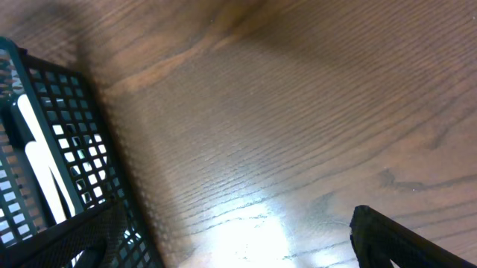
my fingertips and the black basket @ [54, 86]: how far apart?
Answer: about 214 mm
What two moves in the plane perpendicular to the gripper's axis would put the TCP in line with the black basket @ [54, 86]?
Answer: 163 mm left and 20 mm up
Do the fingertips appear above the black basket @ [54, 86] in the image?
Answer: no
